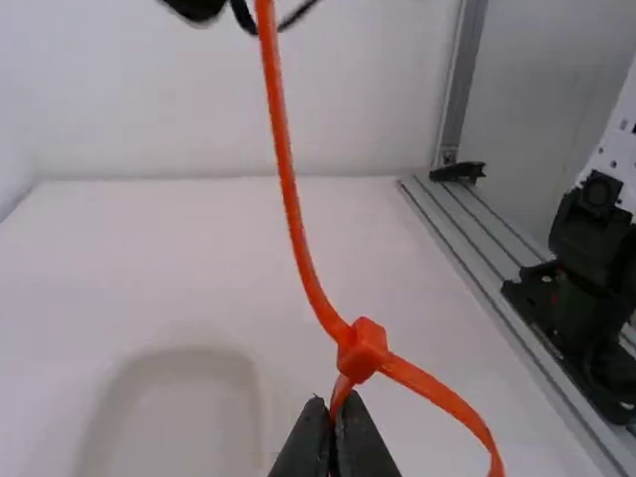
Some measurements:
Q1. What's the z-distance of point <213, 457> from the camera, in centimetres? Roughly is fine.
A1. Roughly 36 cm.

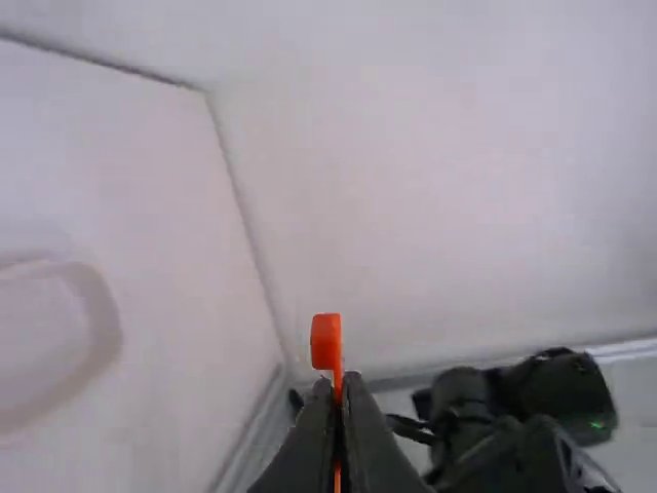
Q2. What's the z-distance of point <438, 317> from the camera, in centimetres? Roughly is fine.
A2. Roughly 97 cm.

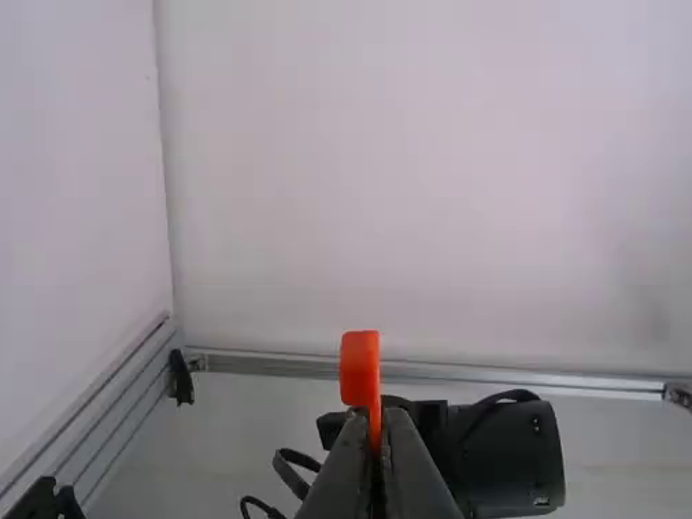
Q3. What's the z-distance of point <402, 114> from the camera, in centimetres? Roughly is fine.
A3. Roughly 90 cm.

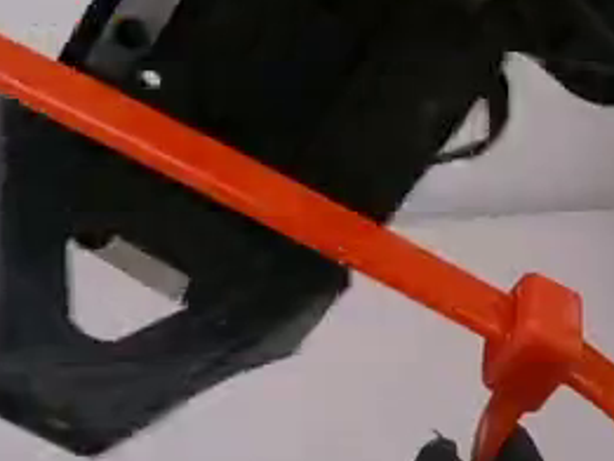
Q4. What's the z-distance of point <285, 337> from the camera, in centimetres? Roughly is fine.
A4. Roughly 15 cm.

